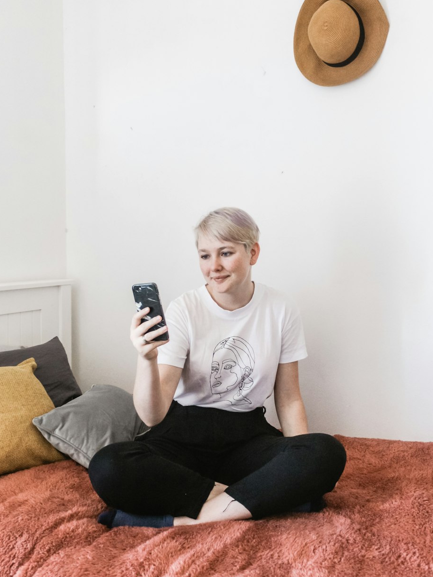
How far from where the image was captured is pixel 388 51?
168 cm

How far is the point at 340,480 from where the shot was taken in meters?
1.37

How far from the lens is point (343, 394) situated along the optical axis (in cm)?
183

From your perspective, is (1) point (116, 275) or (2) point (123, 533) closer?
(2) point (123, 533)

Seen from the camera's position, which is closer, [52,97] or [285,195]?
[285,195]

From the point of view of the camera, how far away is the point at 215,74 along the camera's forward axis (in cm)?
200

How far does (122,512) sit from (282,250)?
1102mm

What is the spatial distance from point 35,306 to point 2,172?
22.2 inches

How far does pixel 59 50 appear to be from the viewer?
2325 mm

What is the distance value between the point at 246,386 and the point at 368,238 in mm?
696

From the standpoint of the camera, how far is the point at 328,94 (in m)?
1.80

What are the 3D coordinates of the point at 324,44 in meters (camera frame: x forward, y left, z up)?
(1.66, -0.36, 0.80)

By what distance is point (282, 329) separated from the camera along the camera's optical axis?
60.0 inches

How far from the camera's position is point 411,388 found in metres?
1.70

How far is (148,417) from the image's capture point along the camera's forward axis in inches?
51.4

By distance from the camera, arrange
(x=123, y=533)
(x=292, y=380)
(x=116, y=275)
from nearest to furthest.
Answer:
(x=123, y=533) < (x=292, y=380) < (x=116, y=275)

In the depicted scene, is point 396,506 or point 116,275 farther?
point 116,275

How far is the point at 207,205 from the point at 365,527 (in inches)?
52.7

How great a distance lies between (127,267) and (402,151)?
4.01 feet

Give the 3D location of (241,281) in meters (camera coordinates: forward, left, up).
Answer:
(1.46, -0.07, 0.02)

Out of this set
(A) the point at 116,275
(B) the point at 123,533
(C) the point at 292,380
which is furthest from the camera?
(A) the point at 116,275

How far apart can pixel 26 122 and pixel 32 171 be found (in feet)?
0.68

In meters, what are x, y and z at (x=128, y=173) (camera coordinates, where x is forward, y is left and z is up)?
(2.23, 0.39, 0.50)
